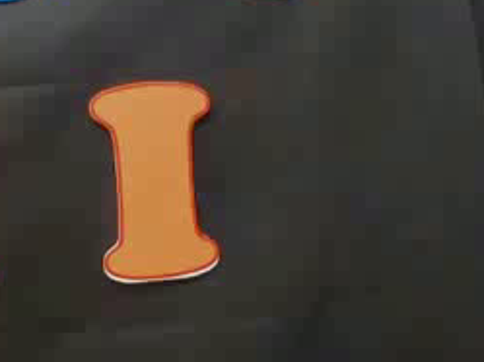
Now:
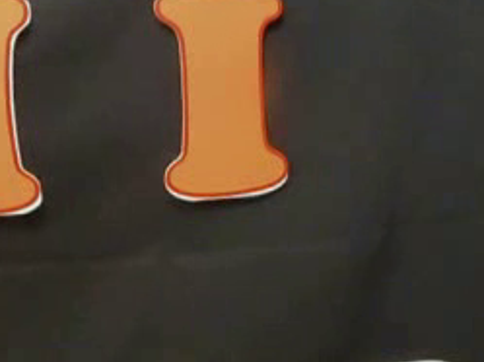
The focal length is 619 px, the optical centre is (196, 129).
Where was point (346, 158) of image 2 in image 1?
[275, 241]
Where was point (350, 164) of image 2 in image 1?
[279, 246]
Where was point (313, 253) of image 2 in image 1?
[243, 327]
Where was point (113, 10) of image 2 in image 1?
[53, 110]
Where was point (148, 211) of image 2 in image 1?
[90, 291]
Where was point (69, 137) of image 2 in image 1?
[15, 226]
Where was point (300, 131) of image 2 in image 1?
[229, 218]
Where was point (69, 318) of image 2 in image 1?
out of view
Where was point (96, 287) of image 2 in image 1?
[44, 358]
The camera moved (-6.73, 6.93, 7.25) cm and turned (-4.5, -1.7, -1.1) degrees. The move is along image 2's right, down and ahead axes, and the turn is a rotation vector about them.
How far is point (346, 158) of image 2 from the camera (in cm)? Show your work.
Same point in image 1: (275, 241)
Lens distortion: too large to triangulate
Estimated depth ≈ 79.8 cm
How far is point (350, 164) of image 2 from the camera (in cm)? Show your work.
Same point in image 1: (279, 246)
Lens distortion: too large to triangulate
Estimated depth ≈ 79.9 cm
